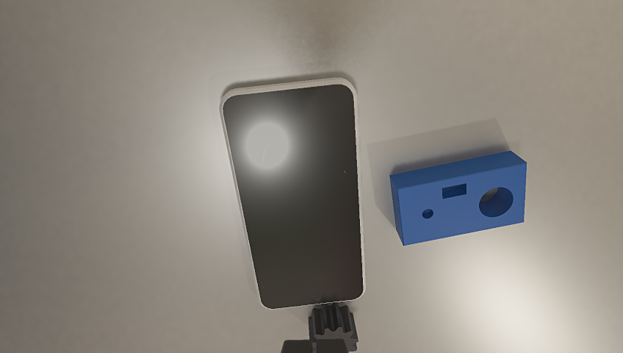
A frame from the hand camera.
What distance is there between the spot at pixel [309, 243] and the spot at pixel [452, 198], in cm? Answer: 9
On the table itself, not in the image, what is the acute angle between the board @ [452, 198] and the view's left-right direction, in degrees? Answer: 11
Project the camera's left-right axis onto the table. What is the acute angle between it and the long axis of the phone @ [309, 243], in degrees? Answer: 84
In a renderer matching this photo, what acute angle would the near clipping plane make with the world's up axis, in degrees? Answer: 64
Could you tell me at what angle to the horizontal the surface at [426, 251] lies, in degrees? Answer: 0
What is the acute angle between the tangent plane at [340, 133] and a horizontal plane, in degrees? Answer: 0
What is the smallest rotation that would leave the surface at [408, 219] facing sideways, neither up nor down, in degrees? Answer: 90
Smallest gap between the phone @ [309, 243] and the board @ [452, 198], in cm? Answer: 2
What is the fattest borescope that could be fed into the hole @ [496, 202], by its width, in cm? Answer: 2
